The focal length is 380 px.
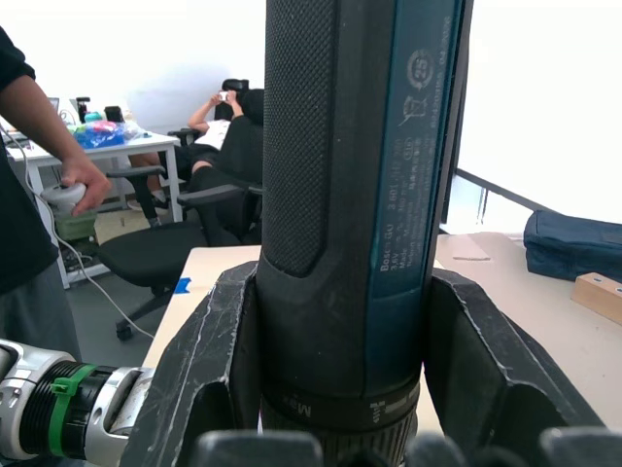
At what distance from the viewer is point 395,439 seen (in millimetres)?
82

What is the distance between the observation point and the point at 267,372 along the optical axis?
81 millimetres

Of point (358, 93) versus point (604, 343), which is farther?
point (604, 343)

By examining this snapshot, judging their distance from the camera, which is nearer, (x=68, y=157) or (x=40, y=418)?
(x=40, y=418)

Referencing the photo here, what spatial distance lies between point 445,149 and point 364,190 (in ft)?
0.06

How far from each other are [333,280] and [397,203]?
0.02m

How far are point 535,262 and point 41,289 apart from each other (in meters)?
0.85

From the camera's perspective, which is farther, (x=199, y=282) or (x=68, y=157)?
(x=68, y=157)

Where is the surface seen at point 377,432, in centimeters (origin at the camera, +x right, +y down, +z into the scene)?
(1.4, 4.1, 7.8)

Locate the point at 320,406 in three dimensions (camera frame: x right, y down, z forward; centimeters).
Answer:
(0.2, 3.5, 7.5)

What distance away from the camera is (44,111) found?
0.69 metres

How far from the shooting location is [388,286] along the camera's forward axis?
67 mm

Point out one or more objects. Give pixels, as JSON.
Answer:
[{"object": "person", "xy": [15, 224]}]

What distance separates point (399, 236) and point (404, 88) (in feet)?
0.08

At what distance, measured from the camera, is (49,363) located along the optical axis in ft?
0.82

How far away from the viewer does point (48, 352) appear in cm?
26.1

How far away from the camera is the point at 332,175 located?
61 mm

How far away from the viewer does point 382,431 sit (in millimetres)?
78
